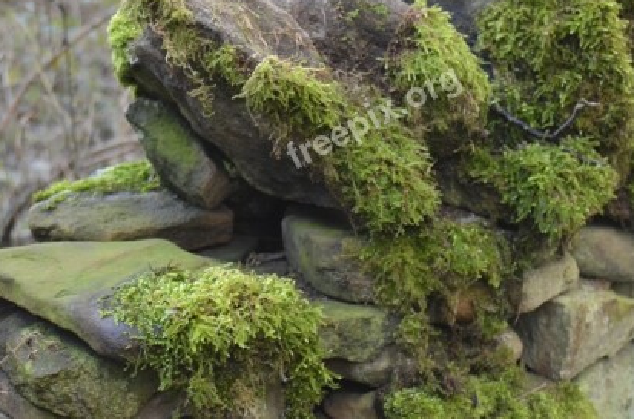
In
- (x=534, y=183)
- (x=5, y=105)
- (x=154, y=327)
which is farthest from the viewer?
(x=5, y=105)

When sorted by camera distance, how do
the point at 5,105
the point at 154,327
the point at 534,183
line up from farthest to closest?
1. the point at 5,105
2. the point at 534,183
3. the point at 154,327

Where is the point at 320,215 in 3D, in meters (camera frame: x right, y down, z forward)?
(0.01, 0.02, 2.62)

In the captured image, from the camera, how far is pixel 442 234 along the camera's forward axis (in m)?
2.55

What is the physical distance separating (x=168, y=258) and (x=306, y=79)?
56cm

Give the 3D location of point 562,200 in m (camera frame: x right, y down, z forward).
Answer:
(0.64, -0.02, 2.57)

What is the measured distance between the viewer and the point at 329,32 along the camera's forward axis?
266 cm

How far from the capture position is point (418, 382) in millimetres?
2483

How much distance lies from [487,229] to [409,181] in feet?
1.00

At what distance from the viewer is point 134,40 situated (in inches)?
96.7

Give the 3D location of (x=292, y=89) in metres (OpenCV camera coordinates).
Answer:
(-0.06, -0.27, 2.28)

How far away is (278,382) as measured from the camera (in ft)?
7.70

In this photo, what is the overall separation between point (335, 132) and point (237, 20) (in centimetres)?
37

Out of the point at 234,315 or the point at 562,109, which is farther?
the point at 562,109

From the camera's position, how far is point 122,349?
2176 millimetres

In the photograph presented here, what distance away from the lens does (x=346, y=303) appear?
8.17ft

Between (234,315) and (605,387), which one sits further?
(605,387)

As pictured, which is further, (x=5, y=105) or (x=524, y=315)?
(x=5, y=105)

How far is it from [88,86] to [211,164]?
172 inches

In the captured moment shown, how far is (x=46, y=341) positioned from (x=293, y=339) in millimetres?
539

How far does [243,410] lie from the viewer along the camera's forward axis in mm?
2225

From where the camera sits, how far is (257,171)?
2.57m

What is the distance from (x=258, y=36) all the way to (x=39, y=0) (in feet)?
16.4
